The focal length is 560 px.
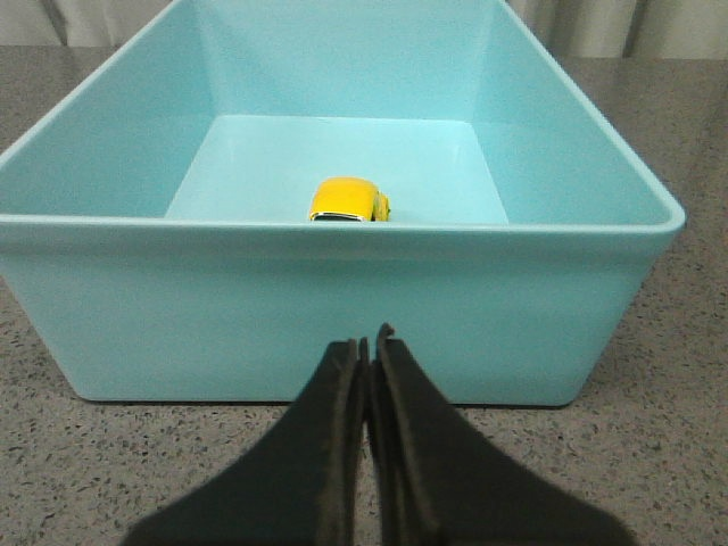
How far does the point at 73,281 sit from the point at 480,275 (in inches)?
5.42

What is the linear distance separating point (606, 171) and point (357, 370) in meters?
0.169

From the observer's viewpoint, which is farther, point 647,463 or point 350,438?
point 647,463

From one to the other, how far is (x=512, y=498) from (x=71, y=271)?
0.558ft

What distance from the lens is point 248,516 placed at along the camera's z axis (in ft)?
0.193

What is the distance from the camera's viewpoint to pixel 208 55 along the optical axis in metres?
0.444

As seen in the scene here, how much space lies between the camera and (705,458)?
0.225 m

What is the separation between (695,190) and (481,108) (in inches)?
6.45

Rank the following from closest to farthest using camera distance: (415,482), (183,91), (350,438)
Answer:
(415,482), (350,438), (183,91)

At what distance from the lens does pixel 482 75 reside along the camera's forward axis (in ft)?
1.443

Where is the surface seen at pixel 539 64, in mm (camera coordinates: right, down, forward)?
(100, -105, 321)

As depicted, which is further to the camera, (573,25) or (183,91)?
(573,25)

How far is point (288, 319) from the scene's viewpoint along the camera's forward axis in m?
0.203

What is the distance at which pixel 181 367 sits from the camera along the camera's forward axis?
8.71 inches

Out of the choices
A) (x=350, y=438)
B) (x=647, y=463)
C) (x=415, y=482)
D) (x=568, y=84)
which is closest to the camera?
(x=415, y=482)

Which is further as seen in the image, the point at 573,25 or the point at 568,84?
the point at 573,25

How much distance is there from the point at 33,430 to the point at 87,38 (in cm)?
52.9

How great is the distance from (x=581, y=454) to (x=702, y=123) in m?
0.394

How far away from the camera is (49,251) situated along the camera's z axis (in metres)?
0.181

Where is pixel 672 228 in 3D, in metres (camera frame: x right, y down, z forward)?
(0.098, -0.006, 0.178)

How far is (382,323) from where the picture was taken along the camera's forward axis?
8.05 inches

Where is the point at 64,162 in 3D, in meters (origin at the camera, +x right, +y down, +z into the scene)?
(-0.129, -0.037, 0.241)

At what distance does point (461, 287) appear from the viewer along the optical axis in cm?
19.2
